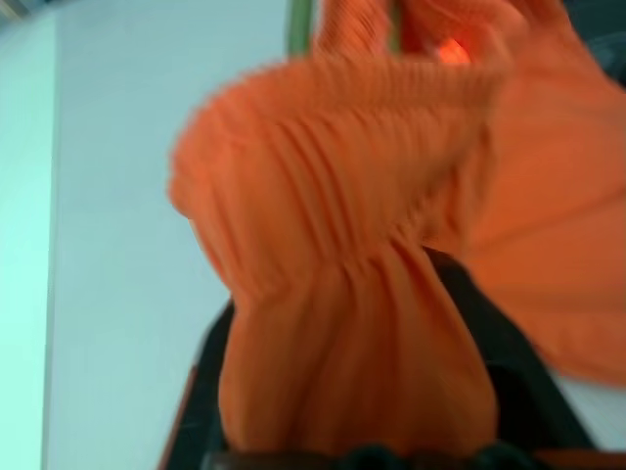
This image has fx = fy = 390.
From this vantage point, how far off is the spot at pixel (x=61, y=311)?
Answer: ~27.4 centimetres
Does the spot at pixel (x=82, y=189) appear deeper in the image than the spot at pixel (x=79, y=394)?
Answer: yes
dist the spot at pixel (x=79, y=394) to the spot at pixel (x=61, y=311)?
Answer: ~6.6 centimetres
